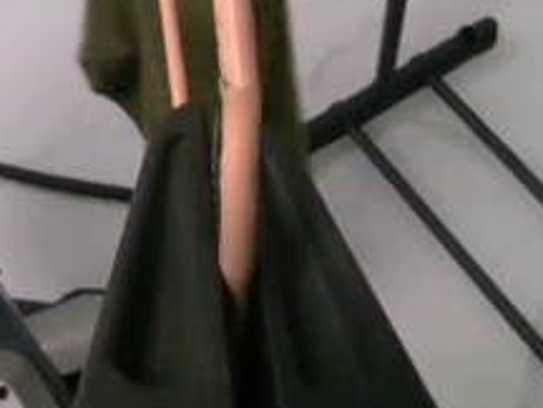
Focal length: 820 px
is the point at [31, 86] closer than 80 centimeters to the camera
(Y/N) N
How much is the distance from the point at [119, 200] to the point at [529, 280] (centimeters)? It comes to 55.2 centimeters.
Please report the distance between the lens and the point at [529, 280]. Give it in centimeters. Approximately 110.0 centimeters.
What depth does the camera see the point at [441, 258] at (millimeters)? Approximately 1112 millimeters.
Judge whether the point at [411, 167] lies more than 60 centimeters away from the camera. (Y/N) Y
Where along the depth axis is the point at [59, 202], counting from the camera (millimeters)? Roughly 1138 millimeters.
